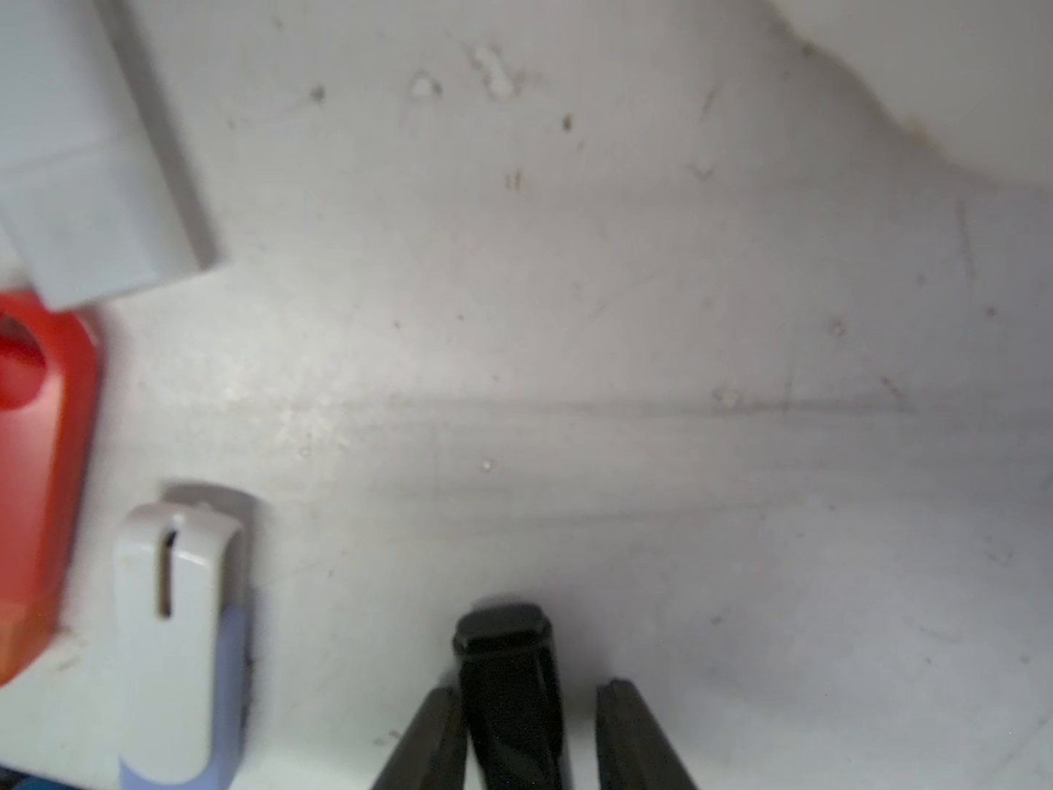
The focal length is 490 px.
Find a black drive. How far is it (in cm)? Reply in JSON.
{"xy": [516, 731], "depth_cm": 8.6}
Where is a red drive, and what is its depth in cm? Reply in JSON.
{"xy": [1, 495], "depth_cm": 7.4}
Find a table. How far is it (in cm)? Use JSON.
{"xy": [746, 381], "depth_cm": 8.1}
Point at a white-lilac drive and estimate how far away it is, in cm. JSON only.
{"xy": [177, 661], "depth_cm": 8.2}
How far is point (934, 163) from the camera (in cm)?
7.3
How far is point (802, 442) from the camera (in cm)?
8.5
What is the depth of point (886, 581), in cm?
9.4
